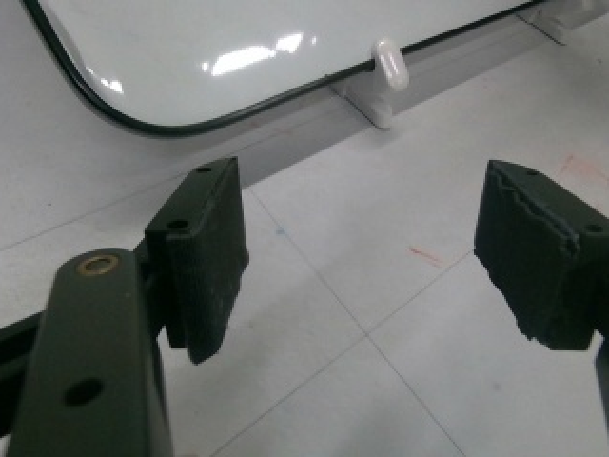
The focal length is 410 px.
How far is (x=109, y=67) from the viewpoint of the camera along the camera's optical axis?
127mm

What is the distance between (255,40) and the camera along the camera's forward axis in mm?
148

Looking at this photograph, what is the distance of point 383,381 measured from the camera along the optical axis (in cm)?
13.2

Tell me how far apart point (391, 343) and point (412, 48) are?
0.429 ft

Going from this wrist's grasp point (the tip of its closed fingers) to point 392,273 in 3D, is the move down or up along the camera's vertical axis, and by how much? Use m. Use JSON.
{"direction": "down", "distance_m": 0.021}

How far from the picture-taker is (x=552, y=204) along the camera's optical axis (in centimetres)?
8.2

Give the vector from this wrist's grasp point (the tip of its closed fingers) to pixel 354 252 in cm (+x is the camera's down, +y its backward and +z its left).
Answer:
(1.4, -5.0, -0.6)

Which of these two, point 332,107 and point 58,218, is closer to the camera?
point 58,218

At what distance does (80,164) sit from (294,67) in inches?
3.53

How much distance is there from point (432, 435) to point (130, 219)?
0.12 m

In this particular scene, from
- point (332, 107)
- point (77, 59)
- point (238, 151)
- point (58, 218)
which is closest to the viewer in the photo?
point (77, 59)

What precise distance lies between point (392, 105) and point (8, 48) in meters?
0.18

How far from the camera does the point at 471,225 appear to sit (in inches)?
6.76

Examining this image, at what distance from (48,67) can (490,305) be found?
213 mm

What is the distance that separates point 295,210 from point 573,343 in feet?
0.35

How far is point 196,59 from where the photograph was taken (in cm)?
13.9

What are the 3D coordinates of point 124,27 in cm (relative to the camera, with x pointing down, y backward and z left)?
(-6.1, -12.9, 5.4)

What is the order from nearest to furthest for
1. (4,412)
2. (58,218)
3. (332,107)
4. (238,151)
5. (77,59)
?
(4,412), (77,59), (58,218), (238,151), (332,107)

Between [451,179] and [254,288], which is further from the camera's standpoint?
[451,179]

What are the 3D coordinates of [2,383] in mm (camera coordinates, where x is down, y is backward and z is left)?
(24, -66, 45)

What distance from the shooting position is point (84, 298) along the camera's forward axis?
70 mm

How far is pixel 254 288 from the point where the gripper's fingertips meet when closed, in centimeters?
5.4

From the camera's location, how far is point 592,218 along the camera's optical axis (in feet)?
0.25

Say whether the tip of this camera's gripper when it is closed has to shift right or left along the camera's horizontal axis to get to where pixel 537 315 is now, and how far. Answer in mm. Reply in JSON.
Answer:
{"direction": "right", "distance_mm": 36}

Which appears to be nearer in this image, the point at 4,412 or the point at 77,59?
the point at 4,412

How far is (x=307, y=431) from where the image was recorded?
0.12 metres

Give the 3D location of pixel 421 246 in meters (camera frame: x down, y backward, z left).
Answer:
(0.007, -0.163, -0.047)
